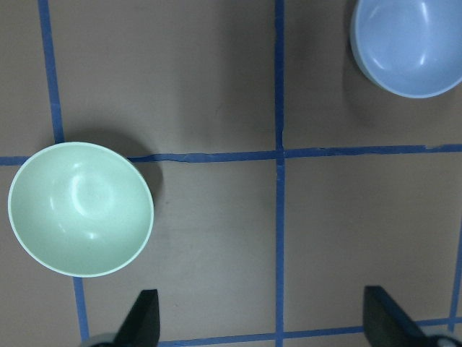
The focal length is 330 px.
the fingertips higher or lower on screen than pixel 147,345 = higher
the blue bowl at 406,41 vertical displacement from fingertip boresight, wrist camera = 17.8cm up
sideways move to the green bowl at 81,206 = 18.2cm to the left
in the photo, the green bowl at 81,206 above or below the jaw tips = above
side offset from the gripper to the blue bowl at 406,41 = 17.4cm to the right
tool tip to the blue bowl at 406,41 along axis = 22.4cm
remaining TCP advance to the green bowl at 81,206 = 20.9cm
